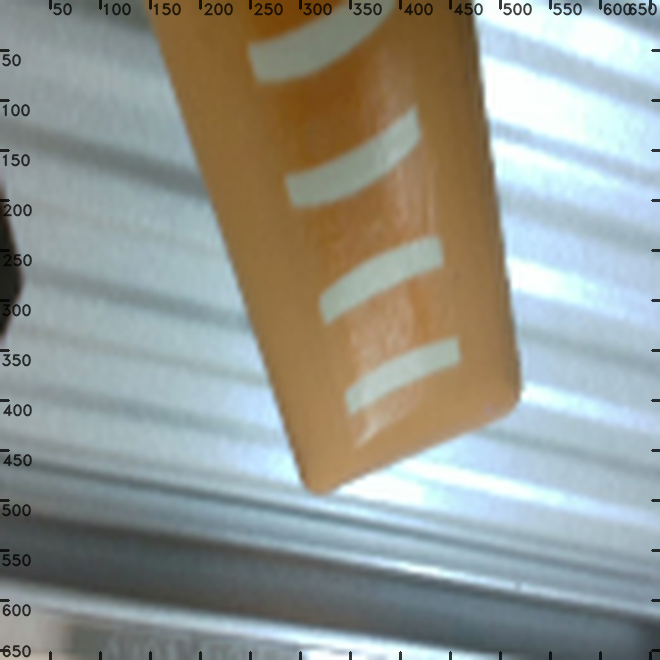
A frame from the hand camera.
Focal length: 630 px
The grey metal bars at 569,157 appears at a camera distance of 236 mm.
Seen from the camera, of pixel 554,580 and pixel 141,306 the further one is pixel 554,580.
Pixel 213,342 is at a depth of 249 mm.
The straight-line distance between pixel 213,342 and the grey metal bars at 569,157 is 144 mm.
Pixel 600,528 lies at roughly 290 mm from the camera.
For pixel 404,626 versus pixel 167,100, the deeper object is pixel 404,626.
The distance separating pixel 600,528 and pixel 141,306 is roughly 212 mm.
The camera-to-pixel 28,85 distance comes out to 215 mm.
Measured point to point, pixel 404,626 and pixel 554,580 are 71 mm apart.
